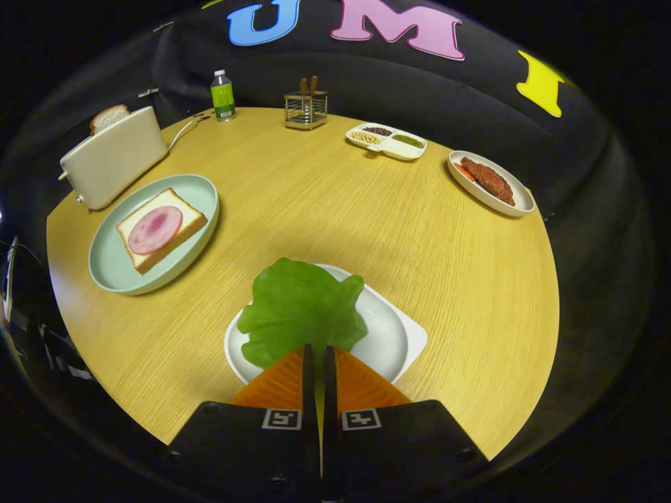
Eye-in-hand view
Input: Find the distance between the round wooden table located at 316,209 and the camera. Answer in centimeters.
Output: 29.9cm
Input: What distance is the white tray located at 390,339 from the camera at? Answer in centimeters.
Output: 19.1cm
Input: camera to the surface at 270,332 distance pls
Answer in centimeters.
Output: 16.6cm
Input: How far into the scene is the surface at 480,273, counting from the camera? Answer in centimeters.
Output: 25.2cm
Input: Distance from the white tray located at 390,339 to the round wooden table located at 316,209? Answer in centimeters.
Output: 20.3cm
